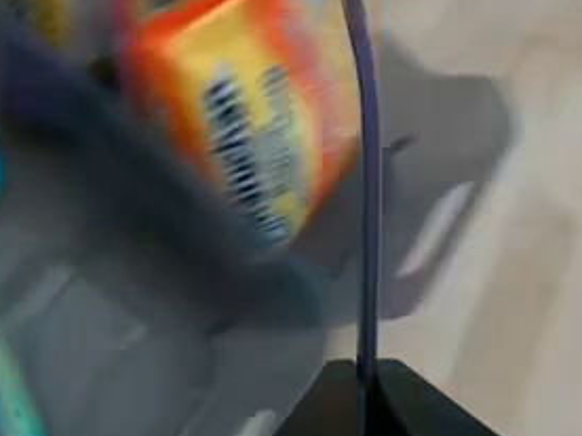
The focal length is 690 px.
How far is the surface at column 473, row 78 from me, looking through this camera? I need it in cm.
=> 31.5 cm
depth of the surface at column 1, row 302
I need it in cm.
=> 26.4 cm
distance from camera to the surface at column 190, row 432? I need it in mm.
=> 281 mm
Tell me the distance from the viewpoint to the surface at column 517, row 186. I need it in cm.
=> 41.3 cm
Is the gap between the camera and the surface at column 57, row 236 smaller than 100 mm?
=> no
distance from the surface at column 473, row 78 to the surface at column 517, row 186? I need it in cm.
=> 12.0 cm
